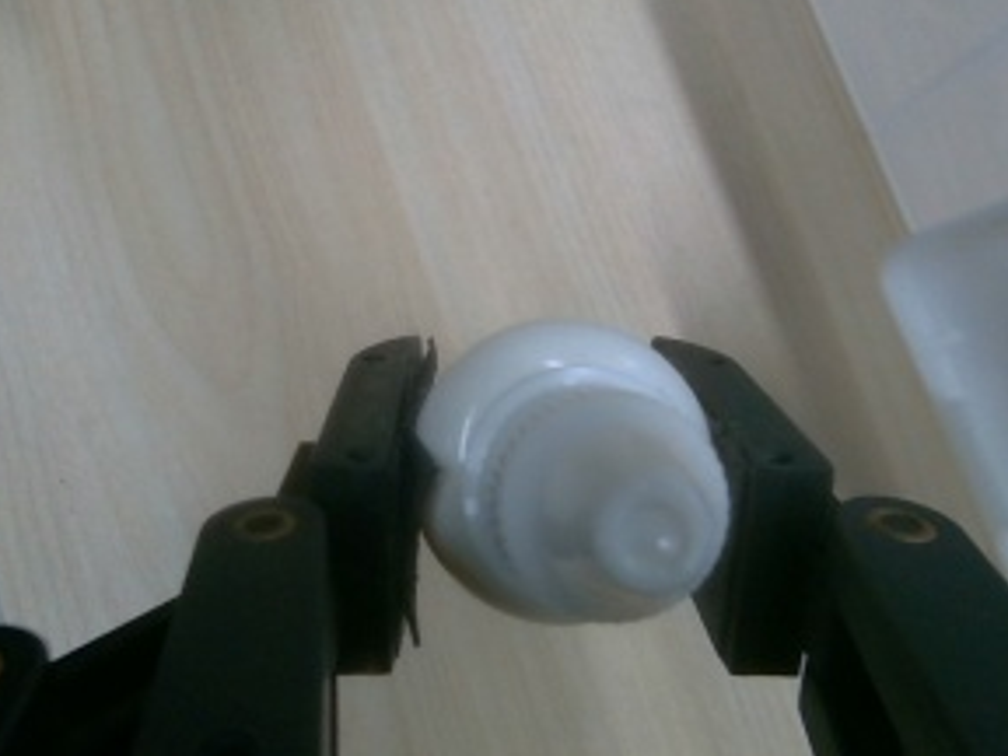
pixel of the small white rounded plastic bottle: [572, 467]
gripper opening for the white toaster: Can't see any white toaster.
